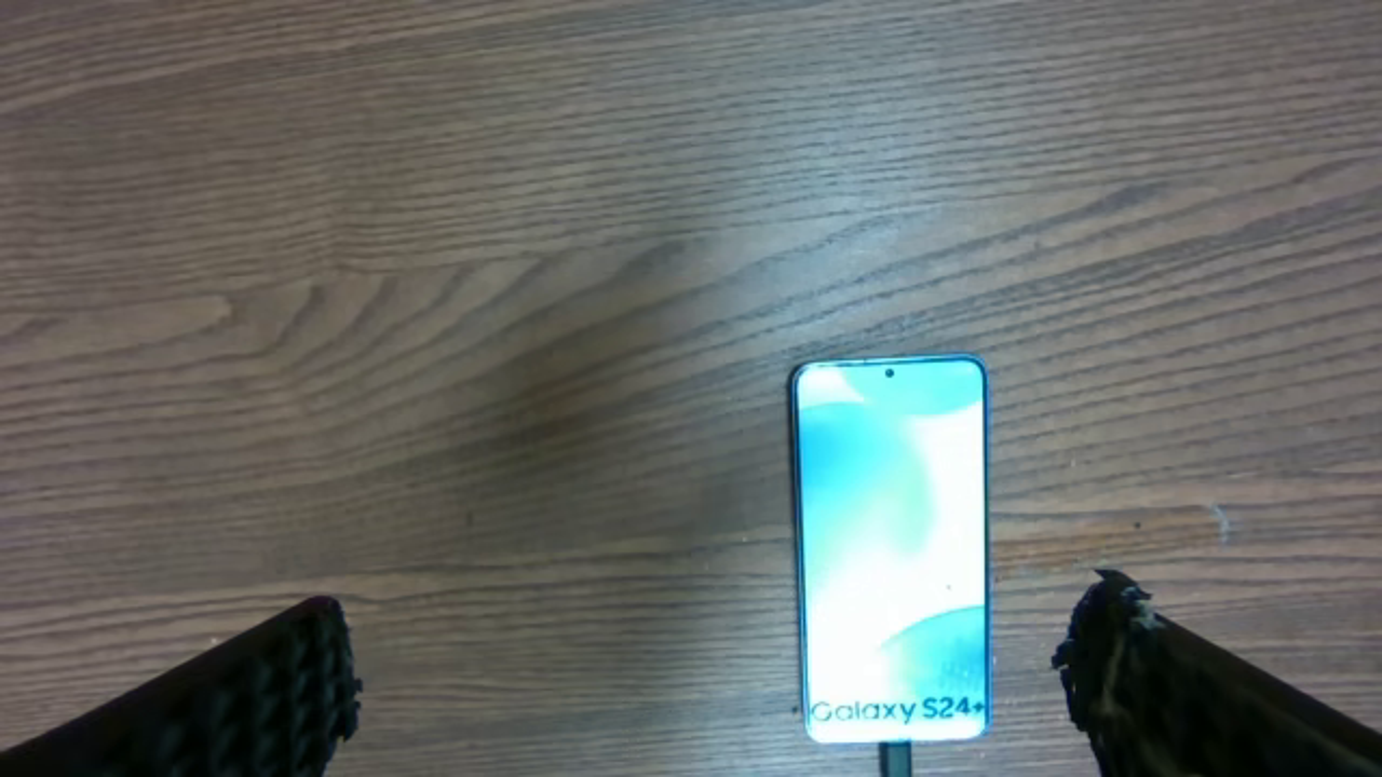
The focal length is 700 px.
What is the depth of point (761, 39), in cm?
26.7
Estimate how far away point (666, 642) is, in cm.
29.4
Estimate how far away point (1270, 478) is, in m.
0.28
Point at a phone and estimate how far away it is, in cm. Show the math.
Position in the image: (890, 413)
Endpoints: (799, 553), (987, 545)
Size in pixels = sqrt((987 - 799)**2 + (553 - 545)**2) = 188 px
Physical size ~ 7.4 cm
Depth = focal length * physical size / size in pixels = 700 * 7.4 / 188 = 27.6 cm
